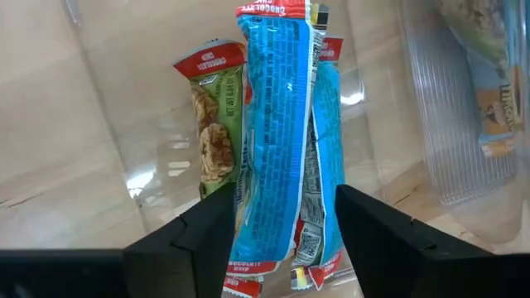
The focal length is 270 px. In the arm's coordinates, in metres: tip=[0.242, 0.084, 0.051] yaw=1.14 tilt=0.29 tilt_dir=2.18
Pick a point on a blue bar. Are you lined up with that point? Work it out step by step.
Blue bar: pixel (277, 141)
Spot straight below the gripper: (287, 192)
Offset right in the image ≈ -0.004 m
Offset up in the image ≈ 0.022 m
Image right, in the arm's axes = (cos(yaw), sin(yaw)) = (cos(1.14), sin(1.14)) = (0.418, 0.909)
Image up, in the arm's axes = (-sin(yaw), cos(yaw)) = (-0.909, 0.418)
Move = offset right * image right + offset up * image up = -0.004 * (0.418, 0.909) + 0.022 * (-0.909, 0.418) = (-0.022, 0.006) m
Goal = tip + move = (0.242, 0.084) + (-0.022, 0.006) = (0.220, 0.090) m
Distance to move = sqrt((-0.022)^2 + 0.006^2) = 0.023 m
Lined up (within 0.02 m)? 0.023 >= 0.02, so no
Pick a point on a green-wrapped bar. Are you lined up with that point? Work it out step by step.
Green-wrapped bar: pixel (213, 124)
Spot straight below the gripper: (287, 192)
Offset right in the image ≈ -0.032 m
Offset up in the image ≈ 0.029 m
Image right, in the arm's axes = (cos(yaw), sin(yaw)) = (cos(1.14), sin(1.14)) = (0.418, 0.909)
Image up, in the arm's axes = (-sin(yaw), cos(yaw)) = (-0.909, 0.418)
Move = offset right * image right + offset up * image up = -0.032 * (0.418, 0.909) + 0.029 * (-0.909, 0.418) = (-0.040, -0.017) m
Goal = tip + move = (0.242, 0.084) + (-0.040, -0.017) = (0.202, 0.067) m
Distance to move = sqrt((-0.040)^2 + (-0.017)^2) = 0.043 m
Lined up (within 0.02 m)? 0.043 >= 0.02, so no
